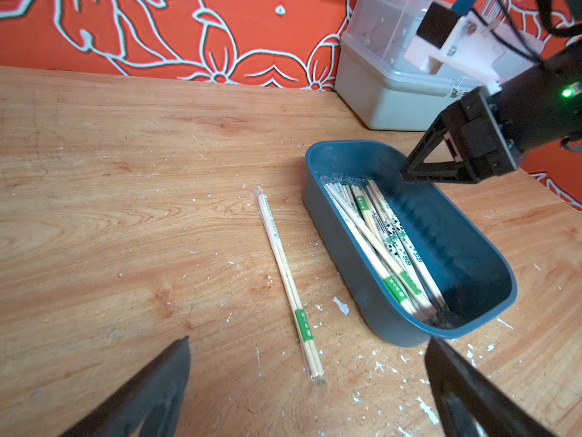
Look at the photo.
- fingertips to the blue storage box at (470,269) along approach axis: 6.5 in
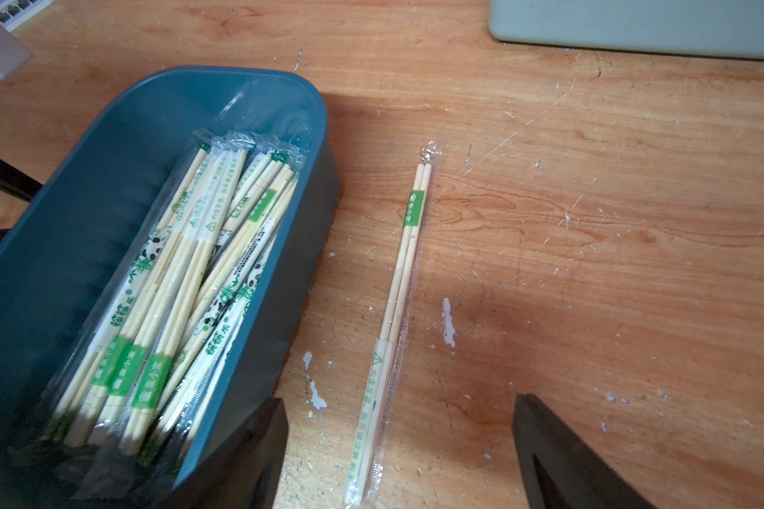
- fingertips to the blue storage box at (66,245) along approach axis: 3.9 in
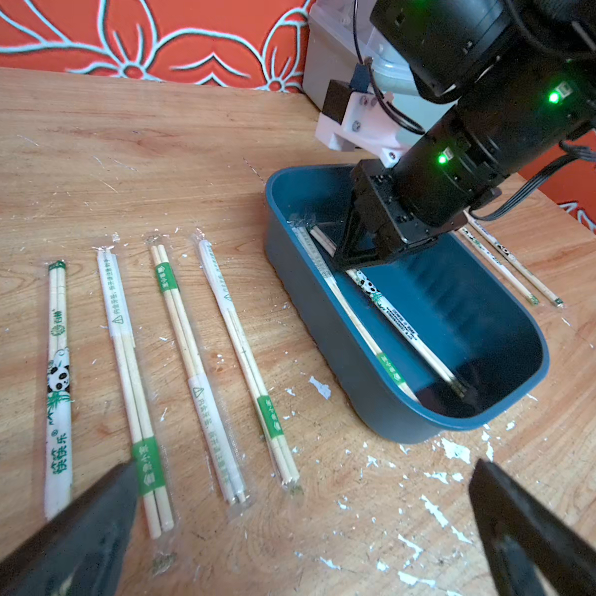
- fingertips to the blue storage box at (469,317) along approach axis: 7.8 in
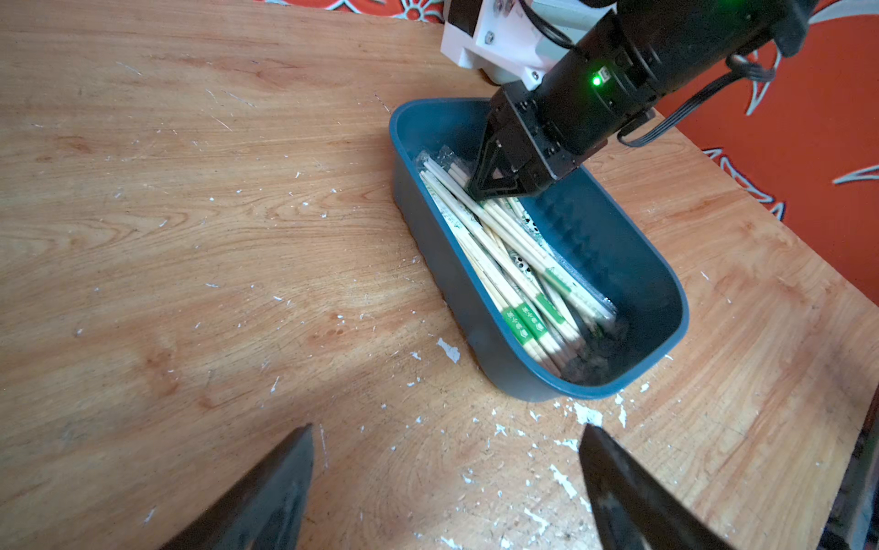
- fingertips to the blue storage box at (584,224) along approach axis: 8.1 in
